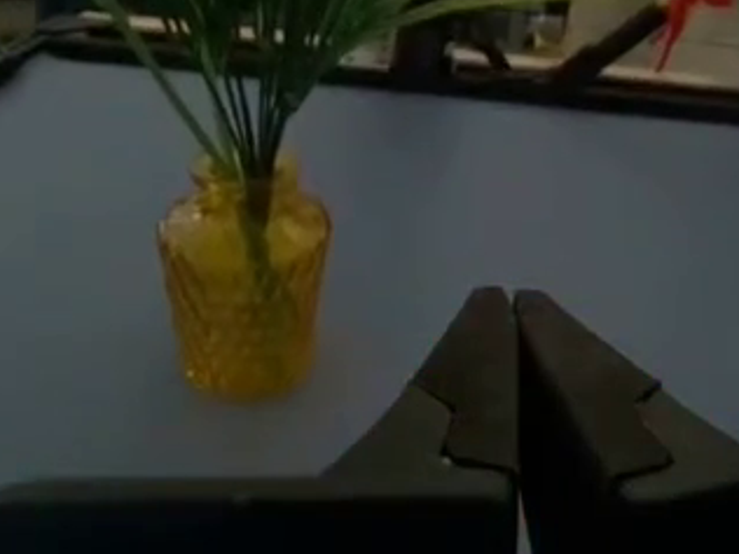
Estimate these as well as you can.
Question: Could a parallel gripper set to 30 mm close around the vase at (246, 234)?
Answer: No

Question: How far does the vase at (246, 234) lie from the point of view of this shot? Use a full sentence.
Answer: The vase at (246, 234) has a depth from the camera of 31.3 cm.

